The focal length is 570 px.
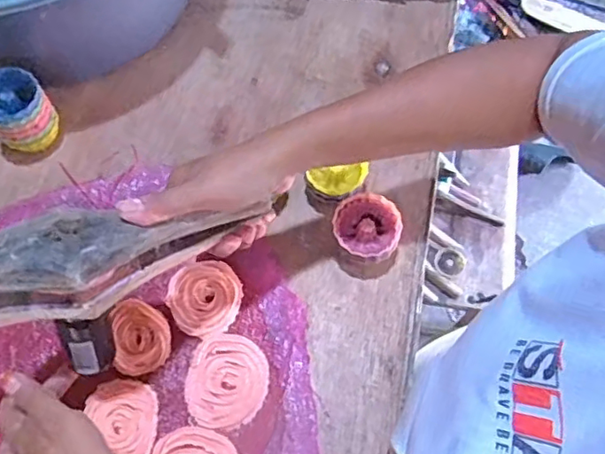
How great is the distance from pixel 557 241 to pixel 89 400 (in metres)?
1.313

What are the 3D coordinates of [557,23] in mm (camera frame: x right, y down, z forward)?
(759, -604, 1700)

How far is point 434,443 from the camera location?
13.68 inches

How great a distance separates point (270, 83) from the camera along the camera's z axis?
648 millimetres

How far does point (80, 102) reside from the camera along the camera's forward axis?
0.658 meters

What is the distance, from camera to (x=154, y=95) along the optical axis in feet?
2.185

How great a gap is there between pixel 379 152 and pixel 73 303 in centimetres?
24.6

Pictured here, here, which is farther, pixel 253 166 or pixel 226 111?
pixel 226 111

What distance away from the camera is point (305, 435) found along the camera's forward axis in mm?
496

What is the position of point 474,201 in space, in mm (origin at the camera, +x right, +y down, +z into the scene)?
(359, -53, 1193)

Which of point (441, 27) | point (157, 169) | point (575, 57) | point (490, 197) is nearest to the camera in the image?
point (575, 57)

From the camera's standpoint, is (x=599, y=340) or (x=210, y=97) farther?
(x=210, y=97)

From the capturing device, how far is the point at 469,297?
3.711 feet

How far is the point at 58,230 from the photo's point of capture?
1.234 ft

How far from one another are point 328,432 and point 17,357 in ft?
0.953

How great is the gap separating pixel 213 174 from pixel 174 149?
0.773 ft

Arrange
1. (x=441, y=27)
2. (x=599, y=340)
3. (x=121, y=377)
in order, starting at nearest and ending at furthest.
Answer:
1. (x=599, y=340)
2. (x=121, y=377)
3. (x=441, y=27)

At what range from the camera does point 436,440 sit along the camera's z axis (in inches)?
13.68

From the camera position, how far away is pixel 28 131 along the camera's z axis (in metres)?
0.581

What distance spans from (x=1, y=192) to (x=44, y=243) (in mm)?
283

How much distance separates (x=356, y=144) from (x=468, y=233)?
2.664 ft

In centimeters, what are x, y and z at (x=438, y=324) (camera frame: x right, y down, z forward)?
(33.6, 24.1, 140.6)

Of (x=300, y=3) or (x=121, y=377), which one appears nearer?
(x=121, y=377)
